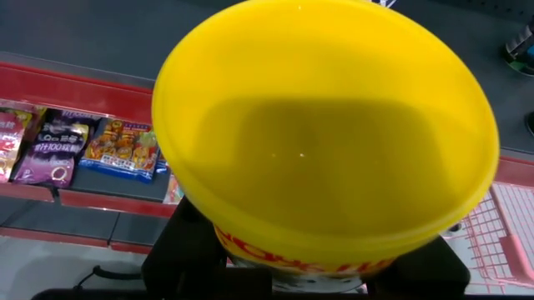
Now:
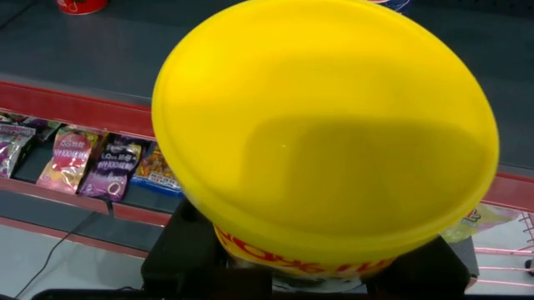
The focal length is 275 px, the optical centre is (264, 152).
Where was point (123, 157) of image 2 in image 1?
[67, 139]
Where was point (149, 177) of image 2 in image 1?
[102, 160]
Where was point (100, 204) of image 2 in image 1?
[42, 192]
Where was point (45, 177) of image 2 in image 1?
out of view
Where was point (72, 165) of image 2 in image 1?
[1, 149]
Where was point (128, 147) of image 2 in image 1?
[71, 127]
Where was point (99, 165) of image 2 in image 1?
[37, 148]
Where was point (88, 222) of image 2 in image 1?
[22, 213]
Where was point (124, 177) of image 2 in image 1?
[71, 160]
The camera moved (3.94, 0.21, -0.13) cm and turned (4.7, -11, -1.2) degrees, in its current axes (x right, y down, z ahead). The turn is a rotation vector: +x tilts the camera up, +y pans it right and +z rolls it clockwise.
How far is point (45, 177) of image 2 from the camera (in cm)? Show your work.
Match in image 1: out of view, so can't triangulate
Depth by eye ≈ 70.7 cm
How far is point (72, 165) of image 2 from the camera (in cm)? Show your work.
Match in image 1: (1, 149)
Lens distortion: small
With the camera's turn undone = (1, 149) rotated by (-4.7, 11, 1.2) degrees = (87, 166)
Parallax in x = 87 - 72 = 15 px
Pixels from centre = 87 - 264 = -177 px
Depth = (focal length * move right - pixels from centre * move ahead) / parallax = (275 * 3.94 - (-177) * (-0.13)) / 15 = (1083.5 - 23.01) / 15 = 1060.49 / 15 = 70.7 cm
